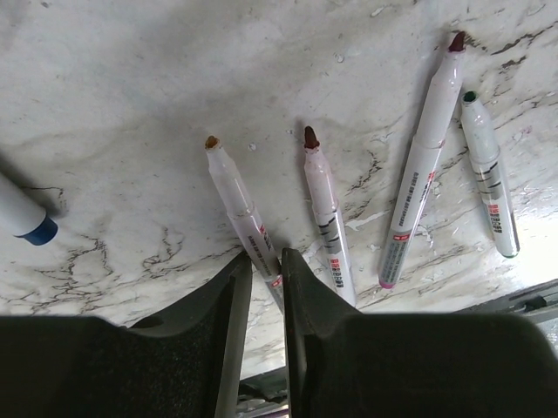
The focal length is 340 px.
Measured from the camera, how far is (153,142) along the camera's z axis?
0.095 meters

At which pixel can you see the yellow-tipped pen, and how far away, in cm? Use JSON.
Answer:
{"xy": [237, 203], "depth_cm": 11.2}

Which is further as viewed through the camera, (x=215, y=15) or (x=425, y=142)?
(x=425, y=142)

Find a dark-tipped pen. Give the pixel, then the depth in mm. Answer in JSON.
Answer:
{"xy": [426, 148], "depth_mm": 107}

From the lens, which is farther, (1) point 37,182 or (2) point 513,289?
(2) point 513,289

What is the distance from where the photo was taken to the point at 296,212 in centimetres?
13.2

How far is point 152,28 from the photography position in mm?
73

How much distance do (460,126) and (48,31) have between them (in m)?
0.117

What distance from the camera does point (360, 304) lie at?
21.9cm

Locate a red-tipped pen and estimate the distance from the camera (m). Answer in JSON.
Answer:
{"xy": [324, 208], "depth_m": 0.119}

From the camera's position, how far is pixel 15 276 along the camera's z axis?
0.127 metres

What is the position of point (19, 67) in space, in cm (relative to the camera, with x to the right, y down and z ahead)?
(-5.7, -3.2, 7.3)

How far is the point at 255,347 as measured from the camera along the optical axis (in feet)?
0.797

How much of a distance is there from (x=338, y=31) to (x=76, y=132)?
0.232 feet

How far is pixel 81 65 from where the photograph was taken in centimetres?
7.5

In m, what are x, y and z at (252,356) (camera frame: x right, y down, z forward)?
(-0.022, 0.107, 0.255)

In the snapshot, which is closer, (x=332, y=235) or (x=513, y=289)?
(x=332, y=235)

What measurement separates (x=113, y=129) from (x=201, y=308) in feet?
0.170

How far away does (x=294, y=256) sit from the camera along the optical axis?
132mm

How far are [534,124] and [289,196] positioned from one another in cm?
9.1

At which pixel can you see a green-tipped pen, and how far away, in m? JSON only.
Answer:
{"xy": [487, 174], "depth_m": 0.122}
